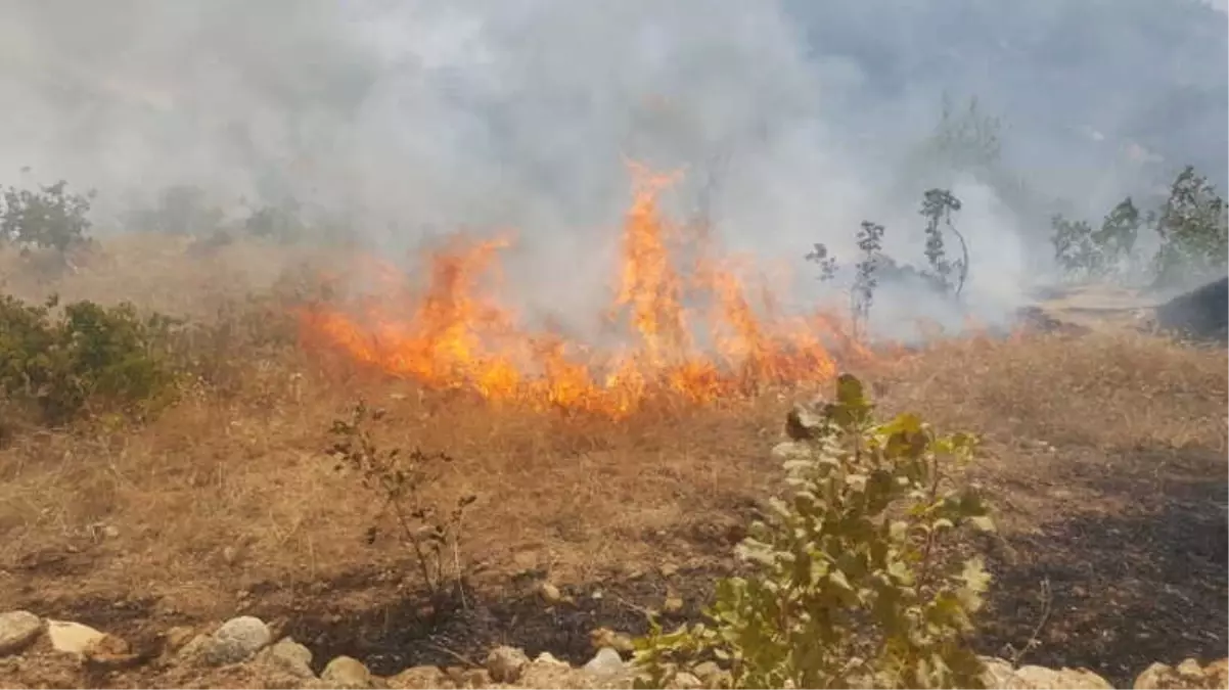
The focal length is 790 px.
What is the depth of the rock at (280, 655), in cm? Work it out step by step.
Endpoints: (253, 661), (315, 674)
Real span ≈ 32.3 cm
Apparent span = √((315 - 253)² + (674 - 661)²) = 63 px
Distance = focal length · real span / apparent span = 790 · 32.3 / 63 = 405.0 cm
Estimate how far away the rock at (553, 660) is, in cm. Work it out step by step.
Endpoints: (533, 659), (571, 666)
Real span ≈ 19.9 cm
Apparent span = √((571 - 533)² + (666 - 659)²) = 39 px
Distance = focal length · real span / apparent span = 790 · 19.9 / 39 = 403.1 cm
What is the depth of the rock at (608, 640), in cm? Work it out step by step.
Endpoints: (589, 637), (632, 642)
Real span ≈ 24.3 cm
Apparent span = √((632 - 589)² + (642 - 637)²) = 43 px
Distance = focal length · real span / apparent span = 790 · 24.3 / 43 = 446.4 cm
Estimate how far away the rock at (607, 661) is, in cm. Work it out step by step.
Endpoints: (582, 666), (625, 666)
Real span ≈ 22.3 cm
Apparent span = 625 - 582 = 43 px
Distance = focal length · real span / apparent span = 790 · 22.3 / 43 = 409.7 cm
